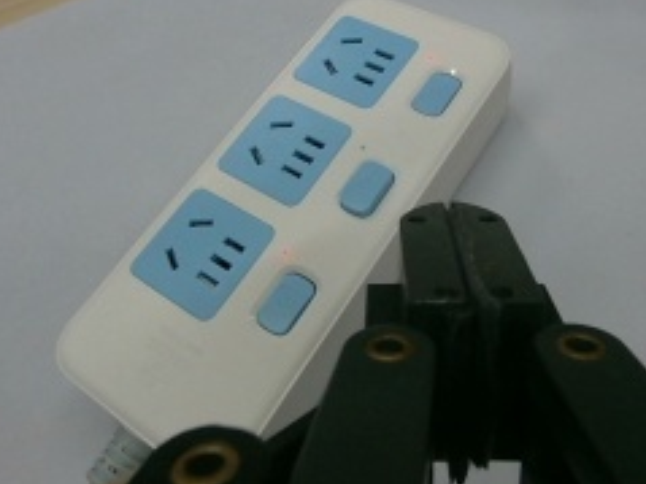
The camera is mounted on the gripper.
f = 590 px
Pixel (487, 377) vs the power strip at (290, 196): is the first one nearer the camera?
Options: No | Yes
Yes
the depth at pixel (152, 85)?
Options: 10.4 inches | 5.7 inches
10.4 inches
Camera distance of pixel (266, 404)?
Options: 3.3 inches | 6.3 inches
6.3 inches
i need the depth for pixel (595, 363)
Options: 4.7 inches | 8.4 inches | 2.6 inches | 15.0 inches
2.6 inches
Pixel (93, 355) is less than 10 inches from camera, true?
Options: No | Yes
Yes
